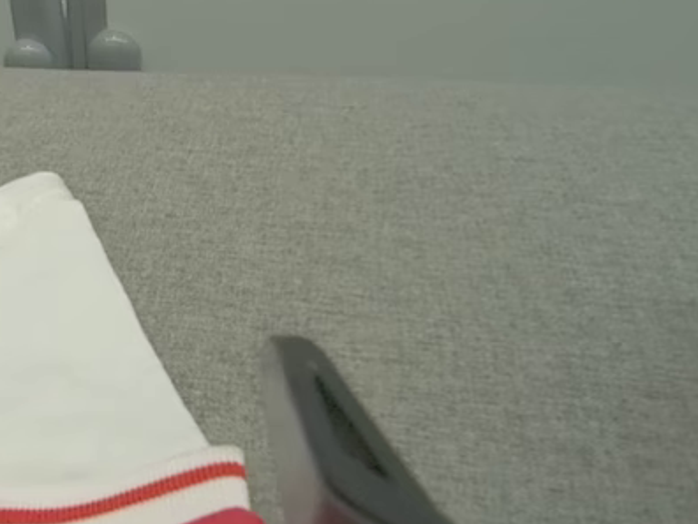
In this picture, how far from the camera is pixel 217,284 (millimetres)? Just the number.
219
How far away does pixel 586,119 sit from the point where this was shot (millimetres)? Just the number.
324
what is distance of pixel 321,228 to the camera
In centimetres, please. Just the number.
24.5
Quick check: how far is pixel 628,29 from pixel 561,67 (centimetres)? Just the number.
4.4
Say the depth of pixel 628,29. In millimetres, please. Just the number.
652
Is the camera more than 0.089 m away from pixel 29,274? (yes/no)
Yes
